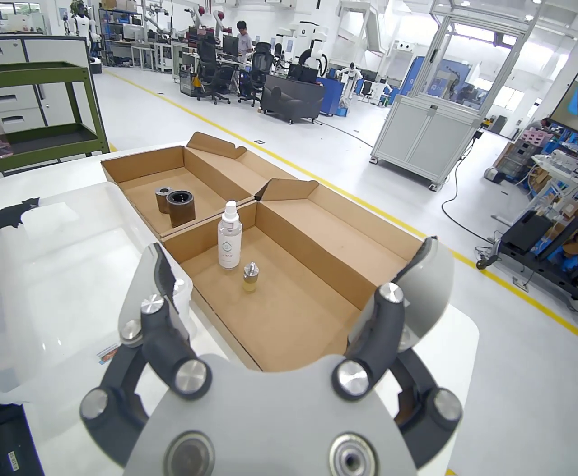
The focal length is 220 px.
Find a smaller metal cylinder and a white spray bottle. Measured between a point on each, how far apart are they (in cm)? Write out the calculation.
Smaller metal cylinder: at (161, 199), depth ≈ 46.1 cm
White spray bottle: at (230, 238), depth ≈ 35.3 cm
Offset across the image ≈ 19.4 cm
Depth offset = 46.1 - 35.3 = 10.8 cm
Total distance = sqrt(offset across the image^2 + depth offset^2) = sqrt(19.4^2 + 10.8^2) = 22.2 cm
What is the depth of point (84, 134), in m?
1.080
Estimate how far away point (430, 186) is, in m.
2.413
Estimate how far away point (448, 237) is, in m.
1.728
